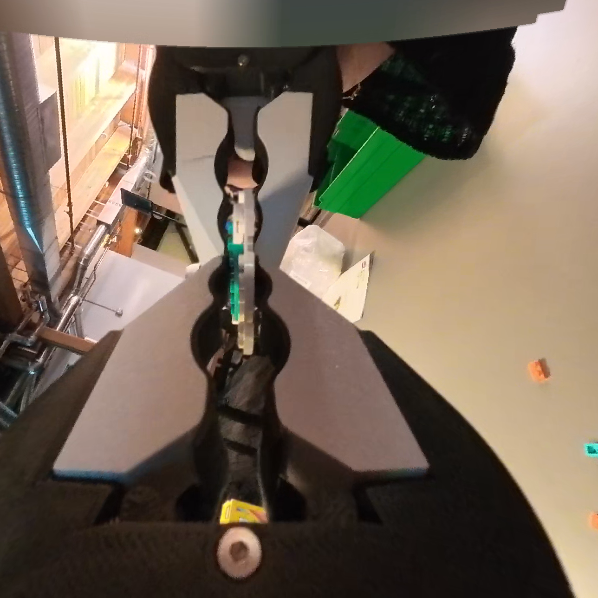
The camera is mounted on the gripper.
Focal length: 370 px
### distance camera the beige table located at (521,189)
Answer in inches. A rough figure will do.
I'd say 17in.

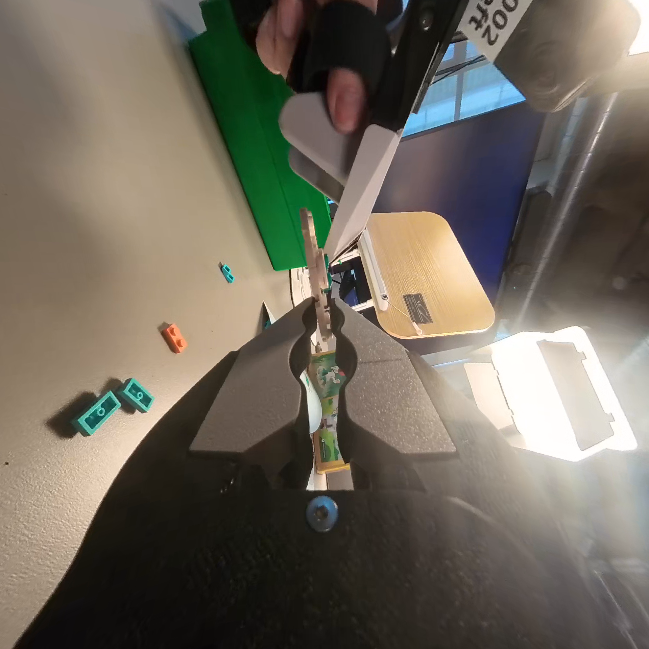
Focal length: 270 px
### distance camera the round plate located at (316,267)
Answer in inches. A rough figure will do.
I'd say 4in.

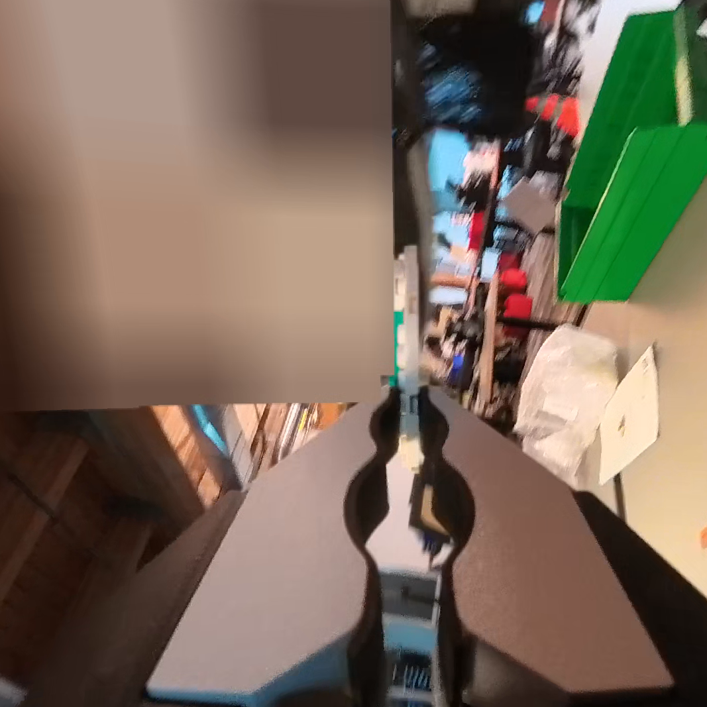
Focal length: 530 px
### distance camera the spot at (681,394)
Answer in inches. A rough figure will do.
I'd say 21in.

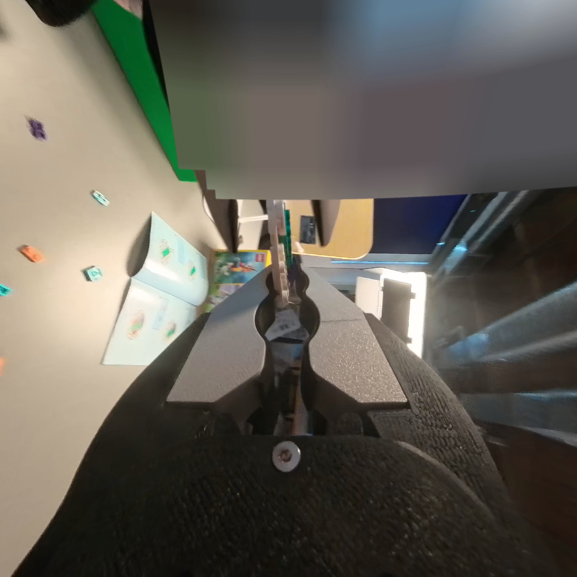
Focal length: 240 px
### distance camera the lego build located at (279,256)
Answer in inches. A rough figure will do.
I'd say 4in.

